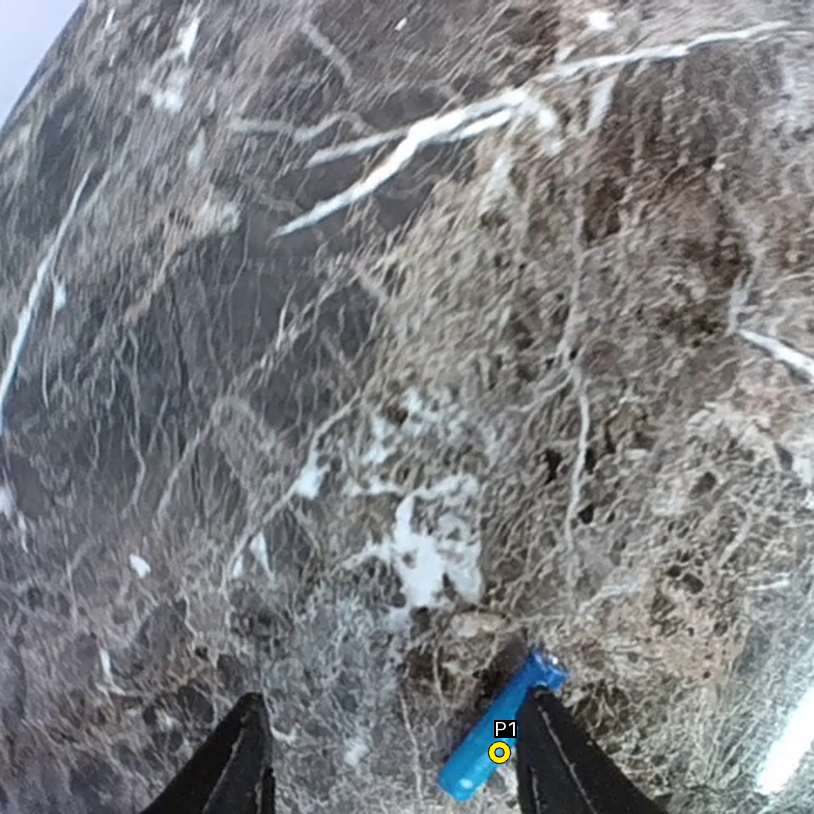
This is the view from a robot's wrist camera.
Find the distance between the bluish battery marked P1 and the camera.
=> 11.9 cm.
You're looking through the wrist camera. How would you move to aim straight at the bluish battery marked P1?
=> Jog 2.5 cm to the right and 3.5 cm down.
